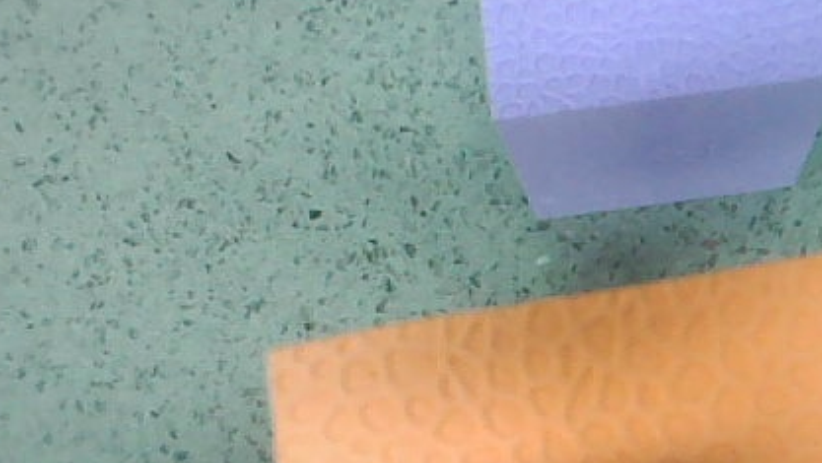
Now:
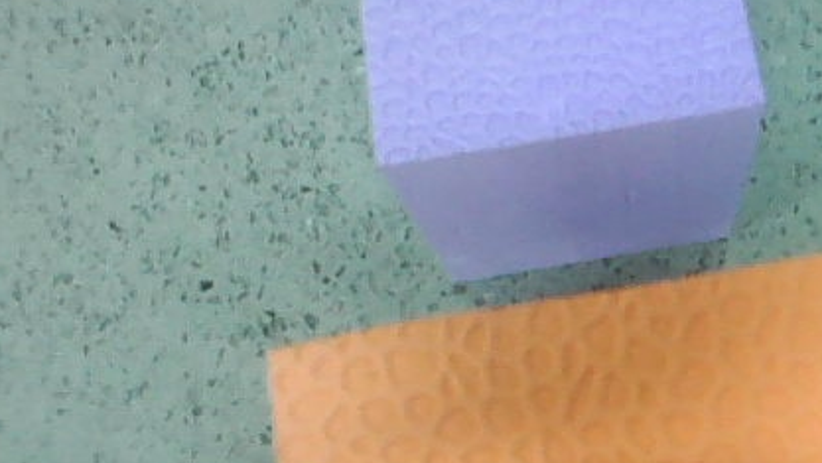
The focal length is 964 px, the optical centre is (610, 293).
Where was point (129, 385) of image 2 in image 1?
[247, 301]
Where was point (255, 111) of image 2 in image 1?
[357, 55]
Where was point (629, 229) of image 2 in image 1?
[703, 178]
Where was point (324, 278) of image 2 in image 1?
[421, 212]
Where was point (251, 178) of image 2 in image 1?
[354, 117]
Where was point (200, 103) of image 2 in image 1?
[306, 46]
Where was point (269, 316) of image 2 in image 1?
[372, 244]
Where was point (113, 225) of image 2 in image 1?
[230, 156]
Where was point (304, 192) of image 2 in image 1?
[403, 132]
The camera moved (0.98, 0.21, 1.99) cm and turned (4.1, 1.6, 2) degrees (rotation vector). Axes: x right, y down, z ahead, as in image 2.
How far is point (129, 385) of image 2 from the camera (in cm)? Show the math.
Match in image 1: (247, 301)
Lens distortion: small
Corrected for the turn = (247, 301) rotated by (-4.1, -1.6, -2) degrees = (216, 384)
Disparity in x = 216 - 129 = 87 px
Pixels from centre = 216 - 610 = -394 px
Depth = (focal length · move right - pixels from centre · move ahead) / disparity = (964 · 0.98 - (-394) · 1.99) / 87 = (944.72 - (-784.06)) / 87 = 1728.78 / 87 = 19.9 cm
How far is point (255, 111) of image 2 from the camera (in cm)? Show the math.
Match in image 1: (357, 55)
Lens distortion: small
Corrected for the turn = (357, 55) rotated by (-4.1, -1.6, -2) degrees = (325, 135)
Disparity in x = 325 - 255 = 70 px
Pixels from centre = 325 - 610 = -285 px
Depth = (focal length · move right - pixels from centre · move ahead) / disparity = (964 · 0.98 - (-285) · 1.99) / 70 = (944.72 - (-567.15)) / 70 = 1511.87 / 70 = 21.6 cm
